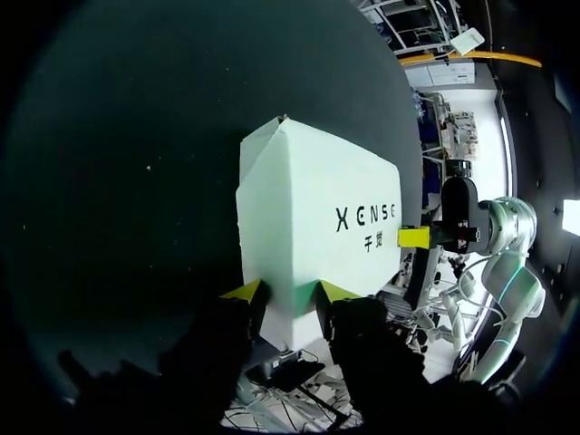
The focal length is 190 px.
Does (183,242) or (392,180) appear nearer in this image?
(183,242)

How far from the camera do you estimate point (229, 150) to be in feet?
0.37

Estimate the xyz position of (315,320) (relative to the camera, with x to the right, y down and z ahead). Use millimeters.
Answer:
(16, 69, 109)

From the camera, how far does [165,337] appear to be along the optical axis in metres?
0.09

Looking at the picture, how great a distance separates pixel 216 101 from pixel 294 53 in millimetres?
105

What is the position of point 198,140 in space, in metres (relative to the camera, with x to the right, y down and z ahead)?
(-0.055, -0.043, 0.099)

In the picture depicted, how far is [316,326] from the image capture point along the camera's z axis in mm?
110

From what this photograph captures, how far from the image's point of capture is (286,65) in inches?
5.35

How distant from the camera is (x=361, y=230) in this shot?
0.462 feet

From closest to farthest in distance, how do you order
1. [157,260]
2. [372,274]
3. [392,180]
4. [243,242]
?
[157,260] < [243,242] < [372,274] < [392,180]

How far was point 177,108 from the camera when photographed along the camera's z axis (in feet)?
0.28

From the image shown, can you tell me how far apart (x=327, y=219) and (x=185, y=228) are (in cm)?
8.3

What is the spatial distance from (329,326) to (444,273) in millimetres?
4564

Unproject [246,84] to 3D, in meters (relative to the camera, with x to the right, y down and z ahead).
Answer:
(-0.033, -0.094, 0.114)

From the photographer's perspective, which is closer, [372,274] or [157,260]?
[157,260]

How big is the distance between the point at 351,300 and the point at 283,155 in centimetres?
7.9

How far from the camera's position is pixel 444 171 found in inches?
119.59

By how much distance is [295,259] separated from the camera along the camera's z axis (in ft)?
0.31

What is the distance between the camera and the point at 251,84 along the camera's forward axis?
4.60 inches

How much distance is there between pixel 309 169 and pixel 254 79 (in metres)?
0.09

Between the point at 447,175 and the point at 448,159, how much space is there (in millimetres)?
362

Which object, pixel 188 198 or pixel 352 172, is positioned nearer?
pixel 188 198

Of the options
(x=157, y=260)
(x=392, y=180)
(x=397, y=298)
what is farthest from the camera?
(x=397, y=298)
